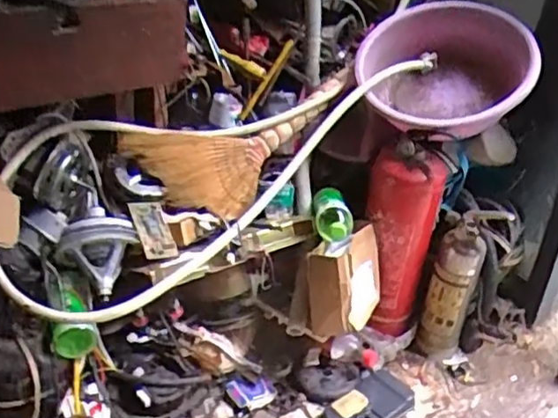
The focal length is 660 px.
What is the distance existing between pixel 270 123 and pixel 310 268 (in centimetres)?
31.1

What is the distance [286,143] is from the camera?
4.349ft

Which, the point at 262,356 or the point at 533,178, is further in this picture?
the point at 533,178

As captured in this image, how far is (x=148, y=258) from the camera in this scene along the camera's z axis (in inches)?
44.08

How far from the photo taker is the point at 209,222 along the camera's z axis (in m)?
1.232

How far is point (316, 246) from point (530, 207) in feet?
2.068

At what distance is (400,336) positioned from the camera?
4.629ft

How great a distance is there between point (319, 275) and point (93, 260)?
0.391 m

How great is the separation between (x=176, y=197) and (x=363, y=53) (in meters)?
0.499

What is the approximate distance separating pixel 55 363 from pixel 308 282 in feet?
1.474

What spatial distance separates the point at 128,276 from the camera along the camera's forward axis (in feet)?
3.658

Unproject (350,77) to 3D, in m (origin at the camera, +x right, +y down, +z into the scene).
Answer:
(0.150, -0.276, 1.382)

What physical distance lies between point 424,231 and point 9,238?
0.770 metres

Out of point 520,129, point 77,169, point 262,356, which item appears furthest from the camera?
point 520,129

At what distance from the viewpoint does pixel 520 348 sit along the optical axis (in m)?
1.496

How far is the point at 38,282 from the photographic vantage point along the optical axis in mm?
1038

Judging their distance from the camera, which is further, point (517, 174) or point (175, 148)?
point (517, 174)

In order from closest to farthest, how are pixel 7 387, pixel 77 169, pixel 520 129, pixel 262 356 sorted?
pixel 7 387 < pixel 77 169 < pixel 262 356 < pixel 520 129

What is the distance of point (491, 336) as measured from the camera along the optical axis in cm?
149.0

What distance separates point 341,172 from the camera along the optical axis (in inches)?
53.72

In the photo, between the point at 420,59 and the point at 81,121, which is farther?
the point at 420,59

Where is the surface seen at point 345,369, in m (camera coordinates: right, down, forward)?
(0.136, 0.325, 1.340)

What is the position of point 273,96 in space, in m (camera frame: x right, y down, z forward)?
(-0.011, -0.239, 1.395)
